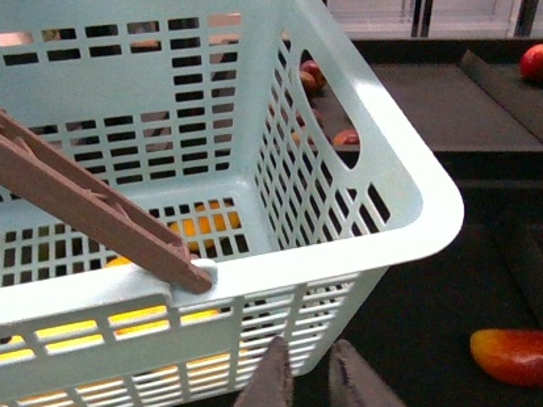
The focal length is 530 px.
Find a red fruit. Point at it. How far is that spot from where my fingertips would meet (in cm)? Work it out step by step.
Where the fingertips would meet: pixel (305, 357), depth ~ 10.0 cm
Red fruit: pixel (519, 357), depth ~ 57.0 cm
Ahead = object depth - fingertip depth = 57.0 - 10.0 = 47.0 cm
Right of the fingertips ~ 27.2 cm
Down from the fingertips ~ 10.7 cm
Total distance = sqrt(ahead**2 + right**2 + down**2) = sqrt(47.0**2 + 27.2**2 + 10.7**2) = 55.3 cm
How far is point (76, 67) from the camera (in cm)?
39.5
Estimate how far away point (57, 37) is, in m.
0.387
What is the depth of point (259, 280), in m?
0.198
